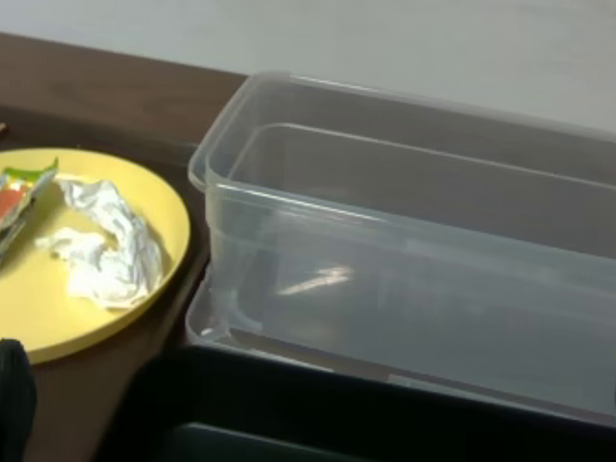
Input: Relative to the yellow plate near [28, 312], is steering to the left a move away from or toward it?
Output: toward
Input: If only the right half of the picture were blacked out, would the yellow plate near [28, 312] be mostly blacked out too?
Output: no
